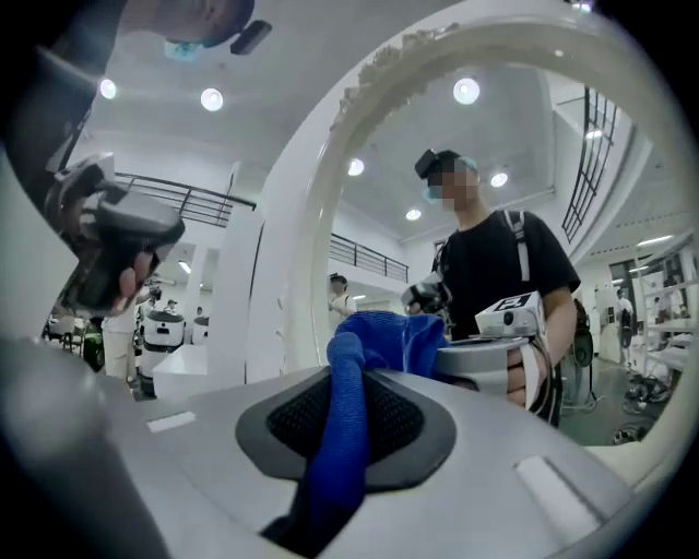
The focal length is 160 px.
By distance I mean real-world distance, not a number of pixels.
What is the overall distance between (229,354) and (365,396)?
1196 mm

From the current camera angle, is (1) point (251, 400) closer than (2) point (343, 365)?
Yes

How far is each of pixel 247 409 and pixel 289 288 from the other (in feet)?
0.801

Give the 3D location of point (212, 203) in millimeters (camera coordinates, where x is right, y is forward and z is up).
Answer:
(-2903, 2712, 1693)

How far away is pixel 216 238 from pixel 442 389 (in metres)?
3.717

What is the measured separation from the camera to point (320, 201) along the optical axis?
11.80 inches

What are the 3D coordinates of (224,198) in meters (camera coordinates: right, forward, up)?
(-2.666, 2.806, 1.821)

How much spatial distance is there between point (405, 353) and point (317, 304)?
189 mm

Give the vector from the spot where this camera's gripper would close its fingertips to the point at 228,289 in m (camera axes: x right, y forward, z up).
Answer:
(-0.778, 0.833, 0.009)

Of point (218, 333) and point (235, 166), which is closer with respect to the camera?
point (218, 333)

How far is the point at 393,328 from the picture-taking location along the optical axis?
0.362 ft

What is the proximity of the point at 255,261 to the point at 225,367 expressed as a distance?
2.443 feet

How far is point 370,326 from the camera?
0.368 ft

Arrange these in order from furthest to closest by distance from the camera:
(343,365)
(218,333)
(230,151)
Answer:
(230,151) > (218,333) > (343,365)

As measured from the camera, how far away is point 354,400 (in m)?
0.082

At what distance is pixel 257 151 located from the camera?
3.094 metres

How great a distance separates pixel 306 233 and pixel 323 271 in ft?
0.255

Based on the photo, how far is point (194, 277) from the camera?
7.531ft

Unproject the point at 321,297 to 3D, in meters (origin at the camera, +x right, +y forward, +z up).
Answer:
(-0.047, 0.281, -0.025)

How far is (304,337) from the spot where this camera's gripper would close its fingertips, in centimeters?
14.9

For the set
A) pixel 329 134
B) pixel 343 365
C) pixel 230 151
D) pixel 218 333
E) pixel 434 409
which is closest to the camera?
pixel 434 409

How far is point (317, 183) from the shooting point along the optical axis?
0.941 ft

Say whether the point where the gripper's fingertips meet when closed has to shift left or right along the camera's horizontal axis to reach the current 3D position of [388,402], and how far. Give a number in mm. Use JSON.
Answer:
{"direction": "right", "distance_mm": 27}

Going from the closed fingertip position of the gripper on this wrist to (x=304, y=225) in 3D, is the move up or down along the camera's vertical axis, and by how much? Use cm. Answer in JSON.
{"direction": "up", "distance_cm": 15.9}

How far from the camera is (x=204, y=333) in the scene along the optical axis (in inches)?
69.26

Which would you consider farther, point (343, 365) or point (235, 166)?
point (235, 166)

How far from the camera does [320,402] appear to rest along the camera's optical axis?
0.080 metres
